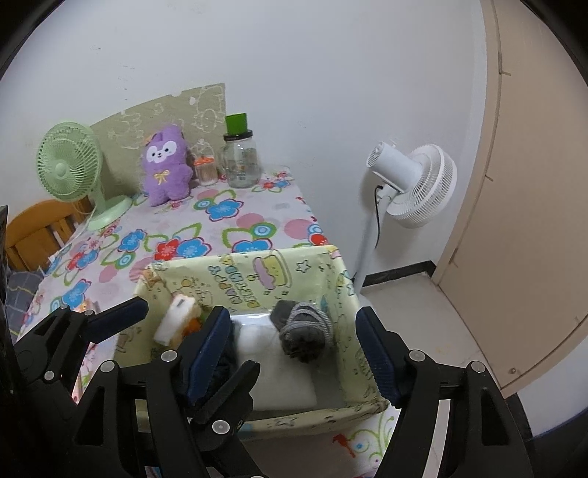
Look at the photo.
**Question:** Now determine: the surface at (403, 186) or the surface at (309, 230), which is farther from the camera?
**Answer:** The surface at (403, 186)

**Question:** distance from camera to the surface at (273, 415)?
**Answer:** Roughly 6.0 inches

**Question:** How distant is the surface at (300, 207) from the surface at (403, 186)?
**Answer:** Roughly 14.0 inches

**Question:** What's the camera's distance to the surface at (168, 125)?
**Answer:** Roughly 20.9 inches

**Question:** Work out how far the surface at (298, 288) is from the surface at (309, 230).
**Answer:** Roughly 7.4 inches

